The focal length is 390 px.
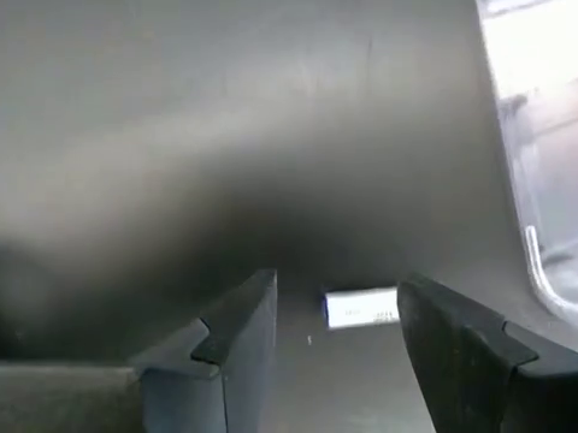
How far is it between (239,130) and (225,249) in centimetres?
4.0

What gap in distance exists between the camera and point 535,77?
0.135 m

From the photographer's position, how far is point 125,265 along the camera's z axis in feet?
0.429

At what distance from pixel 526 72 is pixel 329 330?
0.115 meters

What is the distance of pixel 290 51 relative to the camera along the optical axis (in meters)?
0.127

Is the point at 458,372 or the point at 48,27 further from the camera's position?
the point at 48,27

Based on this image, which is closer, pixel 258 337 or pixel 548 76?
pixel 258 337

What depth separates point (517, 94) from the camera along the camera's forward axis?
0.442ft

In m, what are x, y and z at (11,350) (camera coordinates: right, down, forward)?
(-0.092, 0.045, 0.131)

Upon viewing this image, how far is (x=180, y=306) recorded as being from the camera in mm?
134

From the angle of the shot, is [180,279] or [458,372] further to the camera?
[180,279]

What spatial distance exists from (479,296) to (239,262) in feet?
0.295

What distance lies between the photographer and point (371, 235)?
0.137m

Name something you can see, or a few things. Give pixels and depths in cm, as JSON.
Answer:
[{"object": "pale battery", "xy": [363, 308], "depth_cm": 13.9}]

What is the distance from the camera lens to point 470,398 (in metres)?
0.066

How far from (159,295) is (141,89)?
6.8 cm

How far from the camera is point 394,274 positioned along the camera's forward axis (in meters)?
0.139

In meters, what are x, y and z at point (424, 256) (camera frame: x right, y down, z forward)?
(0.049, 0.015, 0.139)
